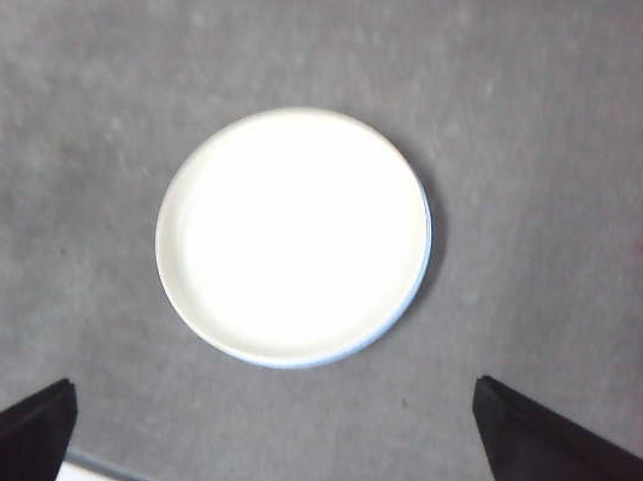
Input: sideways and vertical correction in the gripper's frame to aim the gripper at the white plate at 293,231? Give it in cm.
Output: Right 1.4 centimeters, down 5.8 centimeters.
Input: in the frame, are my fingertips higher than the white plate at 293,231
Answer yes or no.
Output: No.
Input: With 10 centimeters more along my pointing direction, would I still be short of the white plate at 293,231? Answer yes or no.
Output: Yes.
